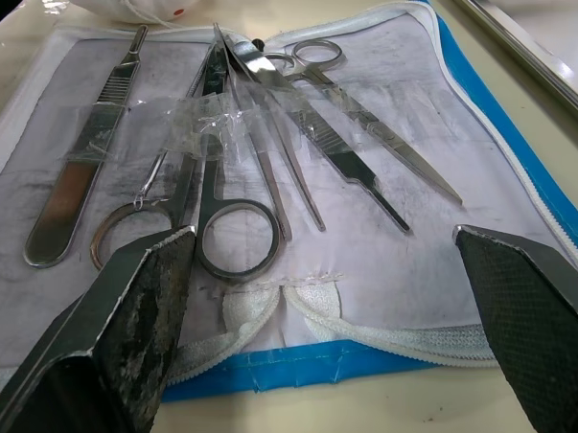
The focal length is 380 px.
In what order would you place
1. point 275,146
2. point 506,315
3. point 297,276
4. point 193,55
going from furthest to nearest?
point 193,55 > point 275,146 > point 297,276 > point 506,315

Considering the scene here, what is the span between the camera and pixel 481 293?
8.5 centimetres

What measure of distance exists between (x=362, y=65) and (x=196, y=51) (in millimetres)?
78

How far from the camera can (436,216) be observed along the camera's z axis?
112 millimetres

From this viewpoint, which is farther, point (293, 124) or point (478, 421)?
point (293, 124)

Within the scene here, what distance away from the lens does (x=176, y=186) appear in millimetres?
119

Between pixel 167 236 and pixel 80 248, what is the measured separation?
1.50 inches

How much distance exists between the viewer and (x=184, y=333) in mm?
92

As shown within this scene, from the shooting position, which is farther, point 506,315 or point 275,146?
point 275,146

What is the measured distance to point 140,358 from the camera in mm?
66

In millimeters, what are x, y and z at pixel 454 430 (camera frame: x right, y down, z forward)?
(37, 48, 83)

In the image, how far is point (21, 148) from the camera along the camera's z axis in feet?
0.421

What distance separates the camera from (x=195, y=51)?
176 mm

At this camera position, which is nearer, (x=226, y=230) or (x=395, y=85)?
(x=226, y=230)

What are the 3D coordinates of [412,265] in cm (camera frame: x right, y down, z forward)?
(3.4, 1.3, 10.2)

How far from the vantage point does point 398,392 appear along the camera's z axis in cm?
8.7

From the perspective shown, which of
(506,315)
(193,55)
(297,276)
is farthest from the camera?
(193,55)

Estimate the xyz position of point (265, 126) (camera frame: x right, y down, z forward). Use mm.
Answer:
(-9, -32, 135)

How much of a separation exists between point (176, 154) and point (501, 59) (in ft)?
0.537

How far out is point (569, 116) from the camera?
0.491 ft

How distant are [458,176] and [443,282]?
41mm

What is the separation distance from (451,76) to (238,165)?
0.346ft

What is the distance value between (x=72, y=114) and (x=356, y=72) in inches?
4.66
